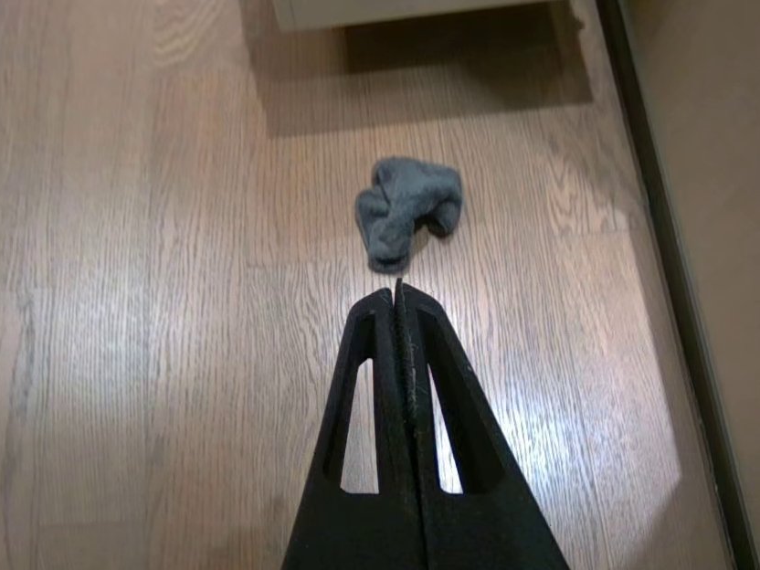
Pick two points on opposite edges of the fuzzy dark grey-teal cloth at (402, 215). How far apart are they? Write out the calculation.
True span: about 12.8 cm
Opposite edges: (355, 215), (459, 215)
Span in the image = 459 - 355 = 104 px
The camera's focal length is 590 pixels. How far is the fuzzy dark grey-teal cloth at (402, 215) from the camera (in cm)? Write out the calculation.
Depth = focal length * true span / span in the image = 590 * 12.8 / 104 = 72.6 cm
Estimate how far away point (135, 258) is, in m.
0.76
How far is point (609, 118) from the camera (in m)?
0.78
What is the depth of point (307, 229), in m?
0.75
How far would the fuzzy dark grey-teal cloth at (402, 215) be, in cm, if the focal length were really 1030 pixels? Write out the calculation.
Depth = focal length * true span / span in the image = 1030 * 12.8 / 104 = 126.8 cm
